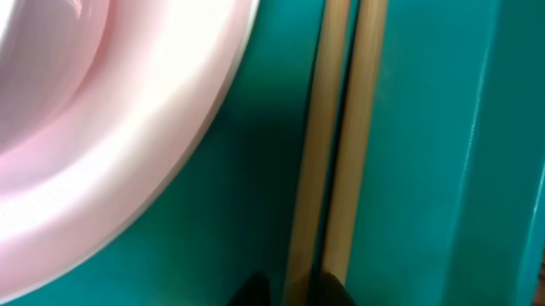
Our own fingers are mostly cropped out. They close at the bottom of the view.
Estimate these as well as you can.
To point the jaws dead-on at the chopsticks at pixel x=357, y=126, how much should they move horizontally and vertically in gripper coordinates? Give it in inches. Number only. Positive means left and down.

-0.7, -1.5

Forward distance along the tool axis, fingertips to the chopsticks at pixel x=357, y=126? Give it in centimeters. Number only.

1.9

